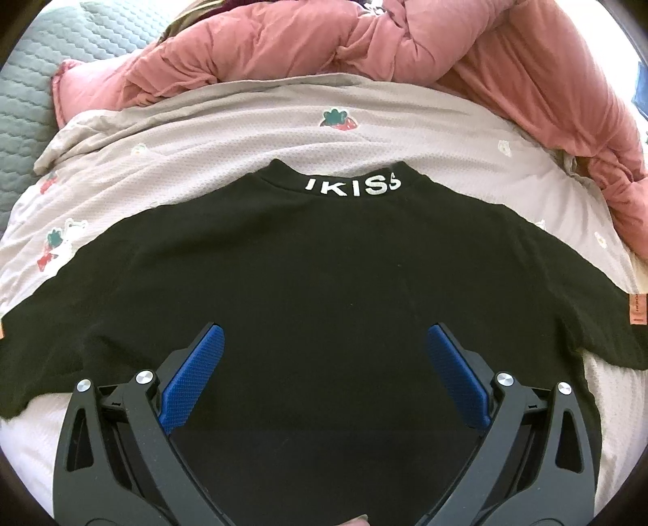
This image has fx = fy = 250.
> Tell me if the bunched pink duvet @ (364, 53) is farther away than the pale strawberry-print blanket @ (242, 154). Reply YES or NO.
YES.
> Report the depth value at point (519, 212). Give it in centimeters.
22.8 cm.
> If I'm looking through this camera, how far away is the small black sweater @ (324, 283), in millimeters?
163 mm.
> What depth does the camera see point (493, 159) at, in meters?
0.286 m.
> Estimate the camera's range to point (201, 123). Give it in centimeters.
30.0 cm.
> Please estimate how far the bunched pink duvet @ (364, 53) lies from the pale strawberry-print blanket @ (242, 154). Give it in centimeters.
28.7 cm.
